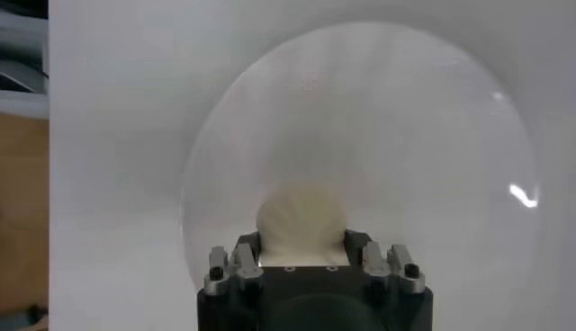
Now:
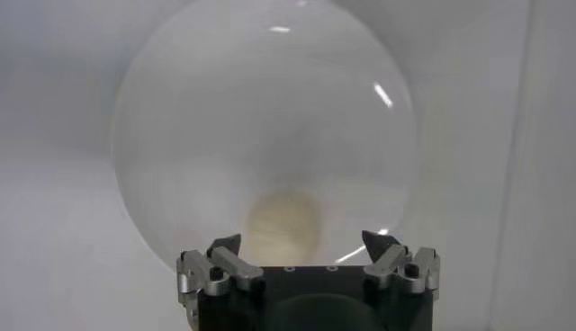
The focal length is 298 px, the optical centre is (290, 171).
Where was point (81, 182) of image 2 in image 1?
[146, 258]
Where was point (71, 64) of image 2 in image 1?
[134, 126]
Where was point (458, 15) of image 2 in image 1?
out of view
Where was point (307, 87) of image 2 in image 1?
[399, 136]
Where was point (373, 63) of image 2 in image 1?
[481, 103]
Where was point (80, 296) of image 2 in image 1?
out of view
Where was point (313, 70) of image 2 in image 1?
[407, 115]
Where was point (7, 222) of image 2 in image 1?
[70, 305]
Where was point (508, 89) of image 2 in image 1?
out of view
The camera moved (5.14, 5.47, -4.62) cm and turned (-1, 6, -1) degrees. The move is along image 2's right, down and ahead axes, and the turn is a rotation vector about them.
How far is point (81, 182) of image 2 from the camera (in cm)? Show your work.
In image 1: (146, 258)
Lens distortion: small
Without the rotation = (146, 258) rotated by (1, -6, 1) degrees = (105, 254)
Shift in y = 254 - 182 = 72 px
Pixels from centre = 254 - 171 = 83 px
Depth = (focal length * move down - pixels from centre * move ahead) / shift = (298 * 5.47 - 83 * (-4.62)) / 72 = (1630.06 - (-383.46)) / 72 = 2013.52 / 72 = 28.0 cm
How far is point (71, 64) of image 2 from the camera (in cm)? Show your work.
In image 1: (134, 126)
Lens distortion: small
Without the rotation = (134, 126) rotated by (1, -6, 1) degrees = (92, 114)
Shift in y = 114 - 64 = 50 px
Pixels from centre = 114 - 171 = -57 px
Depth = (focal length * move down - pixels from centre * move ahead) / shift = (298 * 5.47 - (-57) * (-4.62)) / 50 = (1630.06 - 263.34) / 50 = 1366.72 / 50 = 27.3 cm
